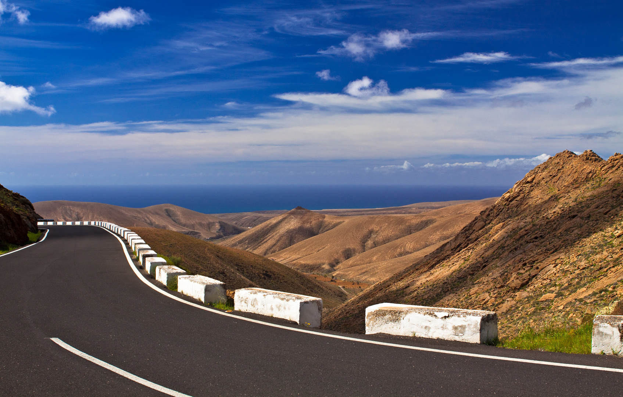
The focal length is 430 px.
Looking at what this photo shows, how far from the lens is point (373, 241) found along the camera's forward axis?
7219 cm

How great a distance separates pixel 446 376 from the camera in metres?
4.83

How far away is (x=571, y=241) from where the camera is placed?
12.3m

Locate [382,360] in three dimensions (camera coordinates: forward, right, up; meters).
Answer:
(5.41, 0.90, -2.05)

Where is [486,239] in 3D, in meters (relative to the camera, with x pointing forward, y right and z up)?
(16.64, 6.78, -1.59)

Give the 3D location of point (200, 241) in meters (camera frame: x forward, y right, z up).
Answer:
(33.78, -8.76, -3.40)

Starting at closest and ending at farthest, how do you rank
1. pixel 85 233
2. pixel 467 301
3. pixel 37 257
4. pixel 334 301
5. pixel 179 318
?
pixel 179 318 → pixel 467 301 → pixel 37 257 → pixel 85 233 → pixel 334 301

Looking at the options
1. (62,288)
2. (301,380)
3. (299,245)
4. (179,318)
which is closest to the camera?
(301,380)

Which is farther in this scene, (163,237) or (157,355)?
(163,237)

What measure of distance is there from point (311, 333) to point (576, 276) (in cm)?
731

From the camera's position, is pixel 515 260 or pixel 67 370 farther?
pixel 515 260

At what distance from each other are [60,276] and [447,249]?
1507cm

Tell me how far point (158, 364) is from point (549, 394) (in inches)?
174

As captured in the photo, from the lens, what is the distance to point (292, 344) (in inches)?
240

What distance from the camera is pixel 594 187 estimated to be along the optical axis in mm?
14656

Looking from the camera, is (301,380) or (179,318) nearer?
(301,380)

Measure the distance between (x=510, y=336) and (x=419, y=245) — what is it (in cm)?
4902

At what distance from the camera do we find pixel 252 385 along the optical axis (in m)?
4.66

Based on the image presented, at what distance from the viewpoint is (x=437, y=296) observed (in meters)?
14.3

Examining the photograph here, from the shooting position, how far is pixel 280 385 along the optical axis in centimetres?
467

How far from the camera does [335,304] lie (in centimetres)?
3238

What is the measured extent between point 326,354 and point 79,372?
3003 mm

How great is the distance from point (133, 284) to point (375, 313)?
697 centimetres
